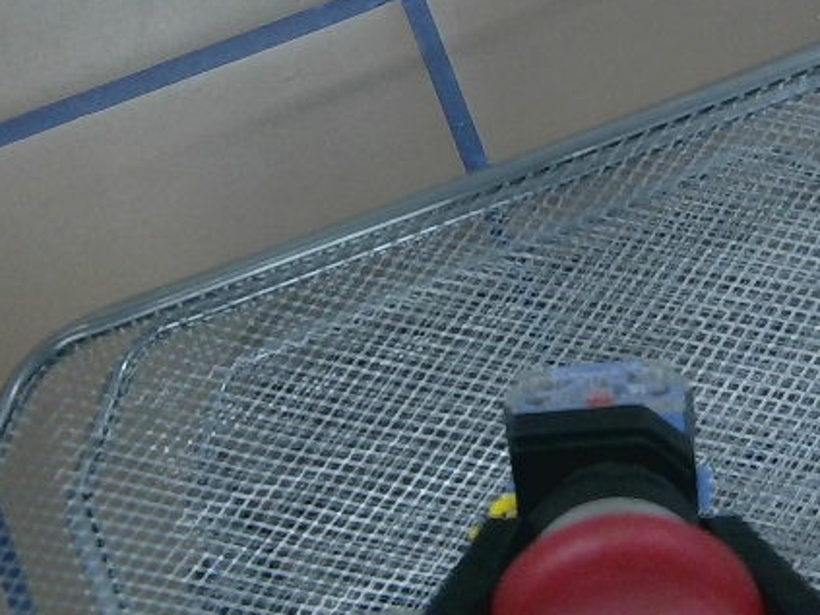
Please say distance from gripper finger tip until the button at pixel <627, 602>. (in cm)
Roughly 4.1 centimeters
